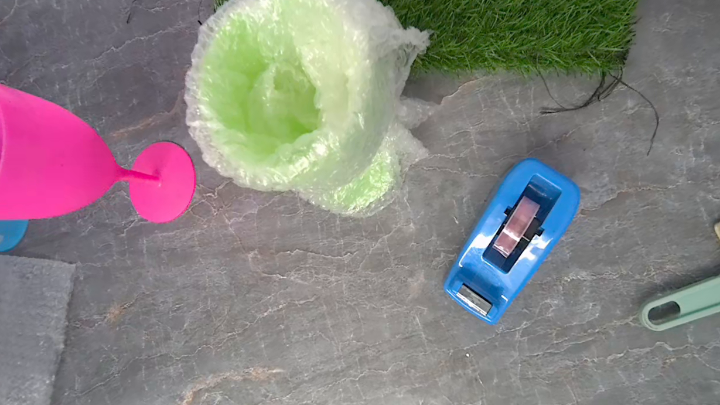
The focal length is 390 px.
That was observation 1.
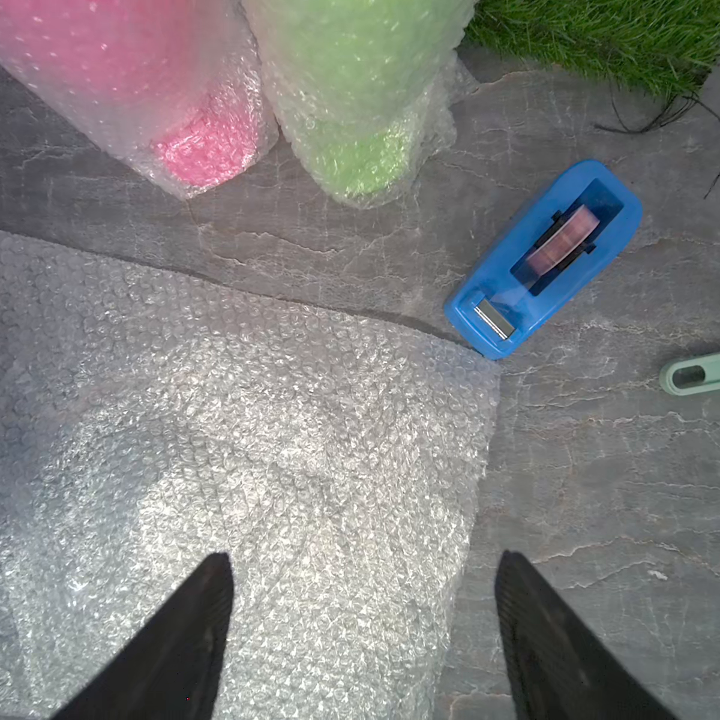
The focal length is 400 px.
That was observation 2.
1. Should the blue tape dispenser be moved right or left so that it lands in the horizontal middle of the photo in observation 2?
left
